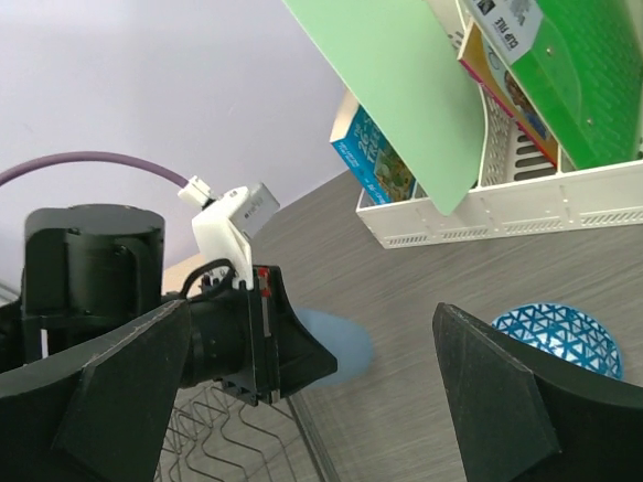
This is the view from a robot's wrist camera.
Which way, and how far, should the hand shift sideways to be centered on the book at 361,142?
=> right: 5.1 cm
How far left or right of the fingertips is the blue-and-white bowl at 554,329?
=> right: 22.6 cm
How far must you still advance to be level with the blue-and-white bowl?
=> 13.1 cm
How far should the end effector advance along its axis to be level with the book at 361,142?
=> 33.9 cm
